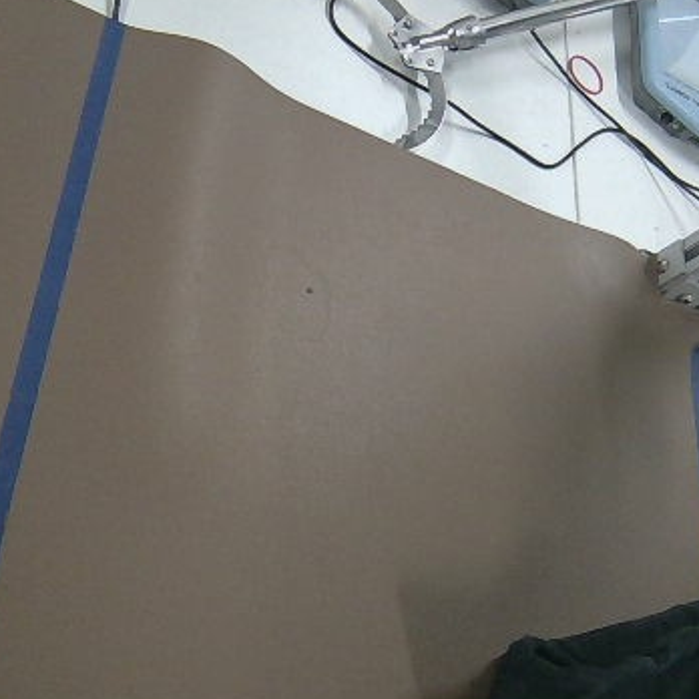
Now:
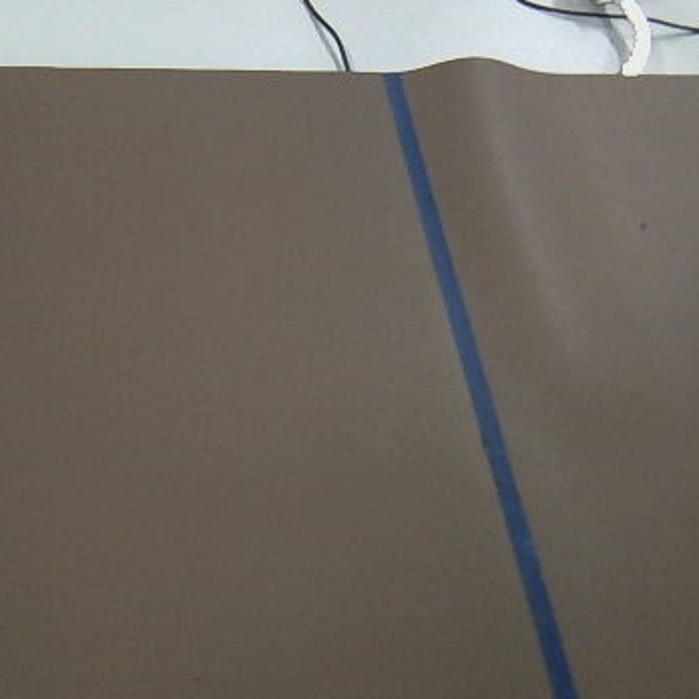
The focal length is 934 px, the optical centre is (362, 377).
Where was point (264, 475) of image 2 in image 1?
out of view
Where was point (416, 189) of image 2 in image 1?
[72, 151]
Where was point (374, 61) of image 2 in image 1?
[150, 17]
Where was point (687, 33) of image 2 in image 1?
[484, 134]
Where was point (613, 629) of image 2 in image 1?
out of view
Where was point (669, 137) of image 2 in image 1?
[381, 214]
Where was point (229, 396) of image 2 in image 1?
out of view
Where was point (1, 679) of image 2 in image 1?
out of view
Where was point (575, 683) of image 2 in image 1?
out of view
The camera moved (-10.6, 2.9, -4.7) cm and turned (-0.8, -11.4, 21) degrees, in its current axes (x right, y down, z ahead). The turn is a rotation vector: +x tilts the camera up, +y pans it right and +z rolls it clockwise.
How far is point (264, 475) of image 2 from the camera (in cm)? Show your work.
In image 1: out of view, so can't triangulate
Depth by eye ≈ 40.0 cm
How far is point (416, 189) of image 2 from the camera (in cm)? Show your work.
In image 1: (72, 151)
Lens distortion: small
With the camera's turn undone = (72, 151) rotated by (0.8, 11.4, -21) degrees = (202, 229)
Parallax in x = 202 − 416 = -214 px
Pixels from centre = 202 − 362 = -160 px
Depth = (focal length × move right − pixels from centre × move ahead) / parallax = (934 × (-10.6) − (-160) × (-4.7)) / (-214) = (-9900.4 − 752) / (-214) = -10652.4 / (-214) = 49.8 cm
